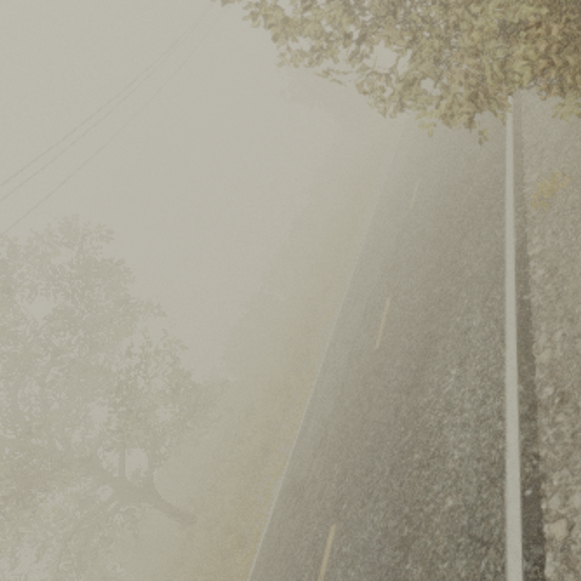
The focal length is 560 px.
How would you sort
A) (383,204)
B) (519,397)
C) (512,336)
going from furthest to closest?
(383,204) → (512,336) → (519,397)

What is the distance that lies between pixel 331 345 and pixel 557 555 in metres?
10.4

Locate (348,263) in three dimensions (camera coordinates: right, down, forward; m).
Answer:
(2.15, -0.95, 19.47)

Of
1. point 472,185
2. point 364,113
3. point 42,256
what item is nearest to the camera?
point 472,185

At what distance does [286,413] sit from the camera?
15635 mm

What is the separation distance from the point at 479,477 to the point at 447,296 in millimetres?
3738

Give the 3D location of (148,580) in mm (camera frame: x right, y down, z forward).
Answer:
(-4567, 9810, 20323)

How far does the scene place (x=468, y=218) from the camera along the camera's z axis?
32.0 feet

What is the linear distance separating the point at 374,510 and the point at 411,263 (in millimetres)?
5655

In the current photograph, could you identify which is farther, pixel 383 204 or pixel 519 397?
pixel 383 204

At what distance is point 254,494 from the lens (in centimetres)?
1414

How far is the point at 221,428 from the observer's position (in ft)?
80.6

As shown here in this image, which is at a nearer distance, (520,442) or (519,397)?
(520,442)

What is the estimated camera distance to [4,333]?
49.9 feet

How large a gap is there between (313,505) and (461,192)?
6.55m

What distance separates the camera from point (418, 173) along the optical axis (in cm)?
1548

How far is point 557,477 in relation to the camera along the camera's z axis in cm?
464

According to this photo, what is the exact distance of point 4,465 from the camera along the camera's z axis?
14765 millimetres

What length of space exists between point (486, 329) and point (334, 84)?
32.9m

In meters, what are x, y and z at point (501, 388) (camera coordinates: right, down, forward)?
(2.39, 1.11, 5.95)

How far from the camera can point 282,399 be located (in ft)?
52.0

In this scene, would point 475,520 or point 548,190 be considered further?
point 548,190
